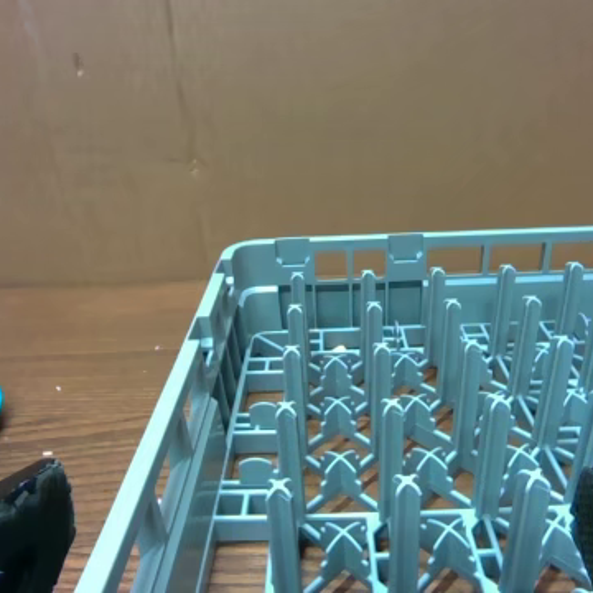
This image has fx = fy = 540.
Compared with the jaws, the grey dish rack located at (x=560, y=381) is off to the right.
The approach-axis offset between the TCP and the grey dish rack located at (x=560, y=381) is 20.2 cm.
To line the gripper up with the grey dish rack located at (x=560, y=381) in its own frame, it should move 14.3 cm to the right and 11.2 cm down.
